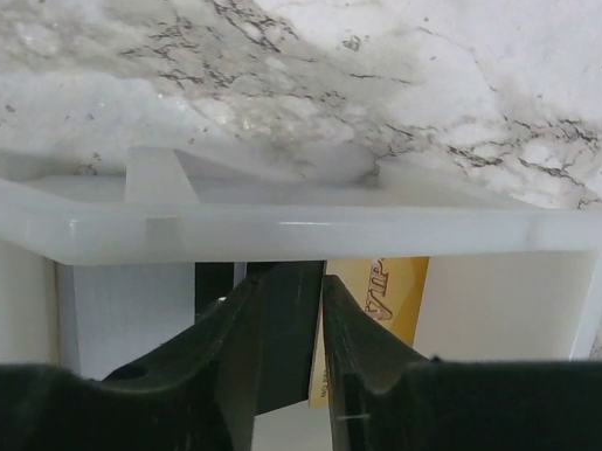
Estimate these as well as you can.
Prompt: How far into the scene is the point at (70, 189), counting from the camera?
Response: approximately 13.7cm

Prompt: Which of these is closer to the viewer: the point at (409, 105) or the point at (199, 116)?
Response: the point at (199, 116)

Prompt: What distance separates the point at (368, 291) from the camera?
Response: approximately 18.9cm

Prompt: the depth at the point at (578, 284)?
Response: approximately 13.5cm

Prompt: Which is farther away in this picture, the point at (496, 242) or the point at (352, 104)?
Response: the point at (352, 104)

Prompt: Please estimate how far the point at (496, 242) lies from the point at (409, 105).
Response: approximately 8.7cm

Prompt: Compute the norm of the vector from the point at (578, 284) to the point at (199, 116).
Response: approximately 13.1cm

